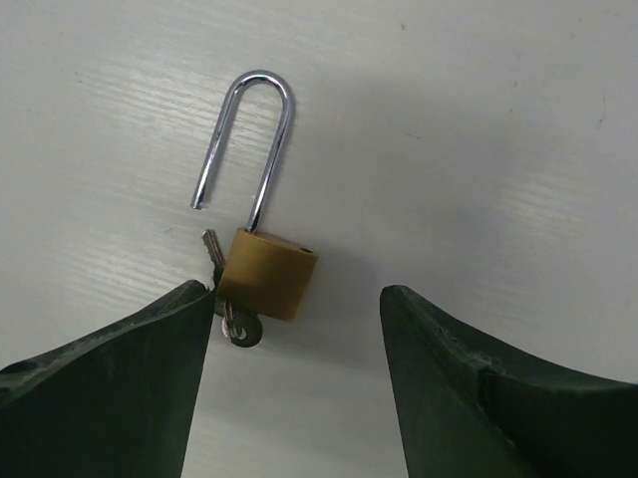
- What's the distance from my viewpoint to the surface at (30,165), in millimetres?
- about 154 mm
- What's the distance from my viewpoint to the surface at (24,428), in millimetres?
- about 50 mm
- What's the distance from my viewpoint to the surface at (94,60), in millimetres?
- about 147 mm
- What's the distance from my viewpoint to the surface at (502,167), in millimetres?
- about 159 mm
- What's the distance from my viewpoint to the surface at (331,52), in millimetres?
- about 149 mm
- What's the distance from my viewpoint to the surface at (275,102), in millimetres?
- about 152 mm
